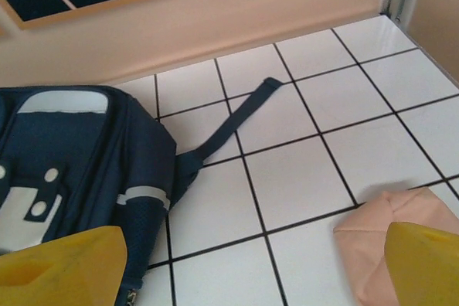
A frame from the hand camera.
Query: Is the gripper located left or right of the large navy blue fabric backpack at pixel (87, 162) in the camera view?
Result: right
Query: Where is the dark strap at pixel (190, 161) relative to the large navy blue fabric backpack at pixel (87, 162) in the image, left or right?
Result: right
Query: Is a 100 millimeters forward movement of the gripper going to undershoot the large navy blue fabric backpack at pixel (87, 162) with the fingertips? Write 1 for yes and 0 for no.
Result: 1
